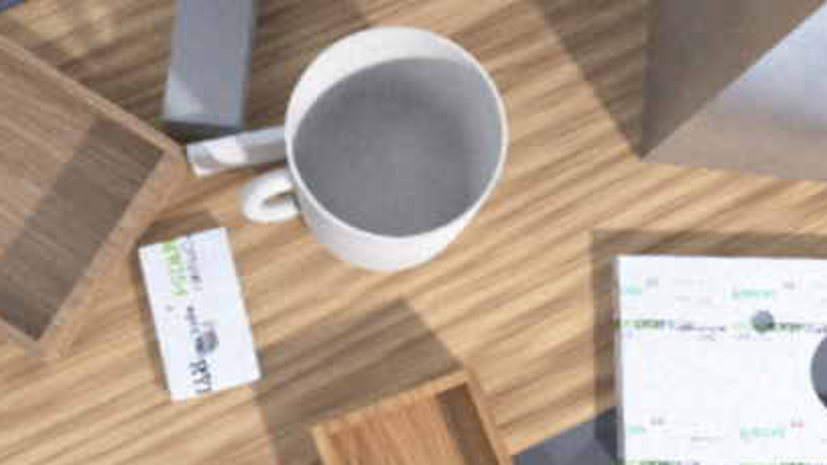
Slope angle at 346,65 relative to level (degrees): 89
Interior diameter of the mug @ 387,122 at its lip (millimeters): 94
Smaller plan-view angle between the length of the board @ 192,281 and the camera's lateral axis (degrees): 75
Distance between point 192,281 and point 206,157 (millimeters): 65
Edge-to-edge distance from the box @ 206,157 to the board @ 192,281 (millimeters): 31
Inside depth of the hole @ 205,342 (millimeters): 7
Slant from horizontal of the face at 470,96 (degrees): 89
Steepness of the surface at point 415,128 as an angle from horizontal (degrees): 0
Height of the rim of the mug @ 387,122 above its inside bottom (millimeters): 100
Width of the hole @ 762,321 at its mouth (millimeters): 13
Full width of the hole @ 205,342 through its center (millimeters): 13
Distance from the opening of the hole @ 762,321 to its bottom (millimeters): 7
